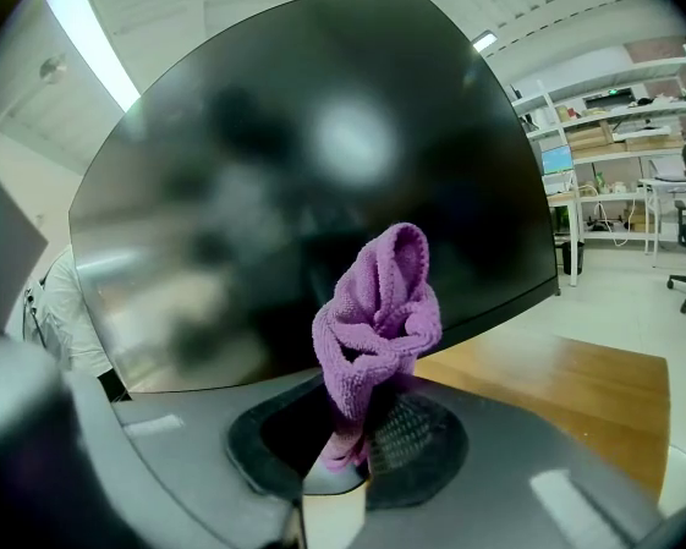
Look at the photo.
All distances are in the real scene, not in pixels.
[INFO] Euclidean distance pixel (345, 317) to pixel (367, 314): 0.5 inches
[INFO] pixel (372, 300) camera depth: 3.7 inches
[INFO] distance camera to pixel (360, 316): 3.7 inches
